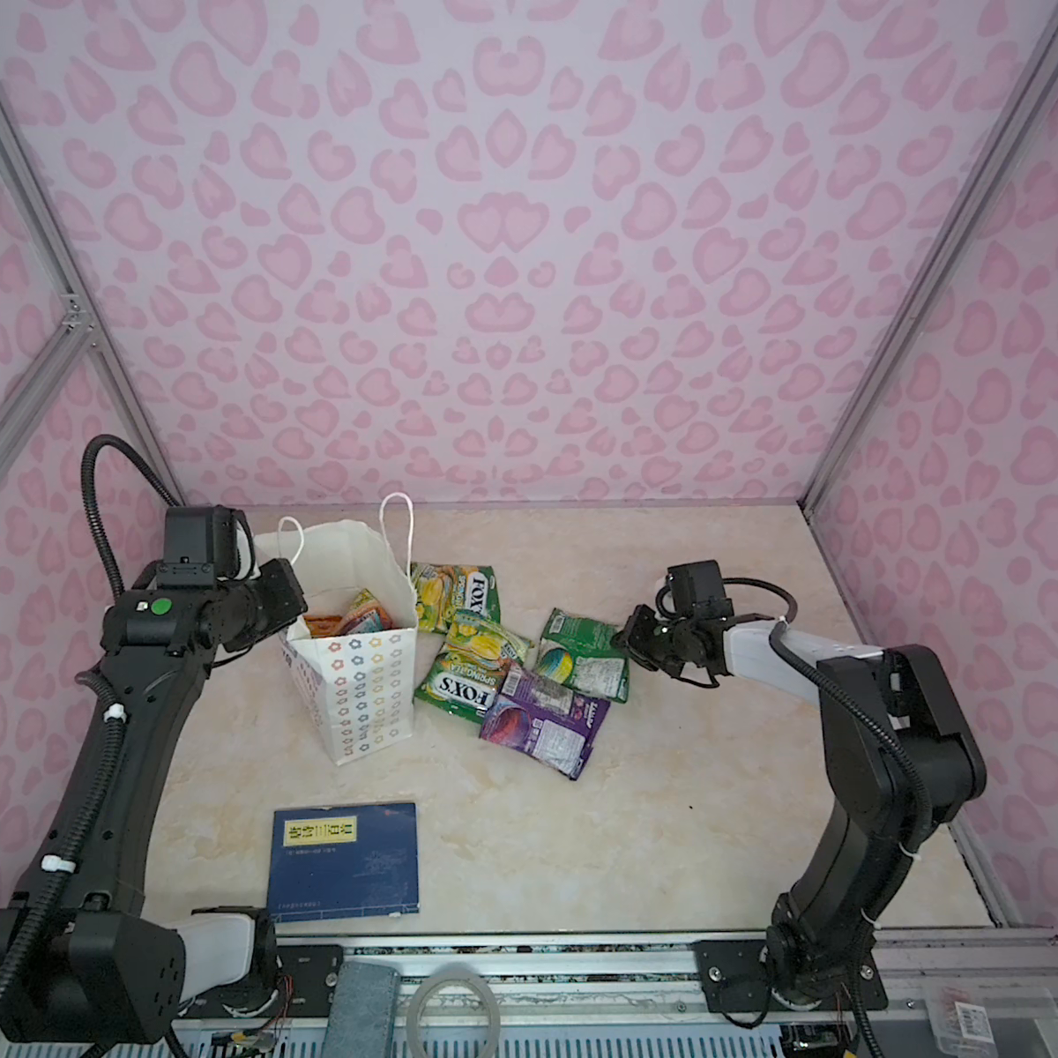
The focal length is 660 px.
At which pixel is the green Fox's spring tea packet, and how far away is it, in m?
(463, 680), 0.973 m
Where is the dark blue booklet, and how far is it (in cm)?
(358, 848), 83.4 cm
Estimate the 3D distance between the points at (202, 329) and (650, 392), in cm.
71.1
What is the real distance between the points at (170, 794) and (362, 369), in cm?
68.0
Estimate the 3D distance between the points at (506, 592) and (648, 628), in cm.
27.0
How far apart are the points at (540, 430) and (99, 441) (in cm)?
73.8
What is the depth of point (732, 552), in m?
1.189
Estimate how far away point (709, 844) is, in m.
0.851
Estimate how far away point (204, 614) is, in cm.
52.5
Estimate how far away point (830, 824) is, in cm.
59.7
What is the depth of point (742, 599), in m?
1.104
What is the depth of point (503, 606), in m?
1.088
